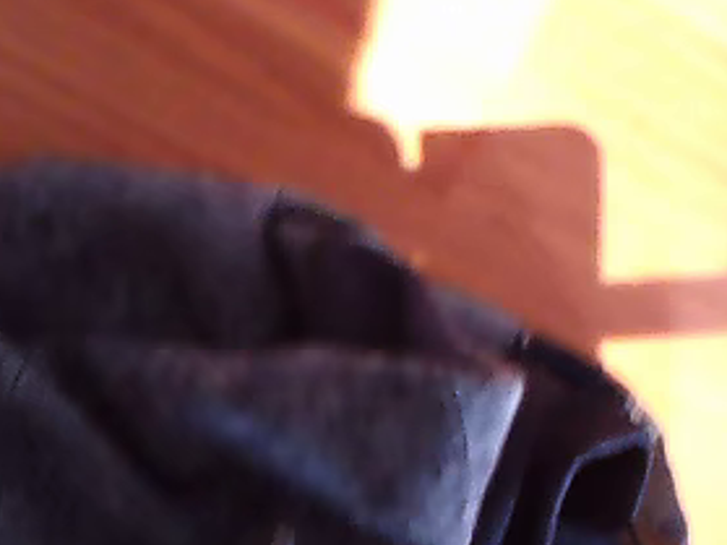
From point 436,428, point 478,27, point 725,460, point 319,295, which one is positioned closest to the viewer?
point 436,428

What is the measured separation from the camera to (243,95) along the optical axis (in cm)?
18.9

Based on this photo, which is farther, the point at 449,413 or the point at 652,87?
the point at 652,87

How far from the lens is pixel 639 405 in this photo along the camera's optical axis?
20.5cm

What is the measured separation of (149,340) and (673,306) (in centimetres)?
9.1

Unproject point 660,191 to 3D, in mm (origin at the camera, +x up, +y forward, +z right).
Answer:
(14, 199, 50)

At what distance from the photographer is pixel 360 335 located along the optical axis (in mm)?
165

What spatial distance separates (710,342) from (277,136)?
8.4 centimetres

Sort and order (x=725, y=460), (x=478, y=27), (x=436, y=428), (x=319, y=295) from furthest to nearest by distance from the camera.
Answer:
(x=725, y=460) > (x=478, y=27) > (x=319, y=295) > (x=436, y=428)

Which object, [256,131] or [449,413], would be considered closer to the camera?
[449,413]

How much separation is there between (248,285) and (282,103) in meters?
0.034

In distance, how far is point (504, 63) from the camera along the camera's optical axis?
191mm

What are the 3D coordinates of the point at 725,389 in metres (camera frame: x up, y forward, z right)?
(-0.021, 0.209, 0.065)

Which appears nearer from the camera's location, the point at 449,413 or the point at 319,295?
the point at 449,413

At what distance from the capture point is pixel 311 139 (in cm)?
19.1

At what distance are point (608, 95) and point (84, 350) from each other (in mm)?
93

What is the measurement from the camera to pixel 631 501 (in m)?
0.184

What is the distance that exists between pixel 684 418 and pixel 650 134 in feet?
0.170

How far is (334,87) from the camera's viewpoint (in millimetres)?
190

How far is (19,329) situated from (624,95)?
102 millimetres

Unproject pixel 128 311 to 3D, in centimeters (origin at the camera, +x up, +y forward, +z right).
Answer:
(-0.6, 17.3, -3.4)

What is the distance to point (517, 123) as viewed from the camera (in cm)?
19.4

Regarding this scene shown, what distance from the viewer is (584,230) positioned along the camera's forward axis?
0.653 feet
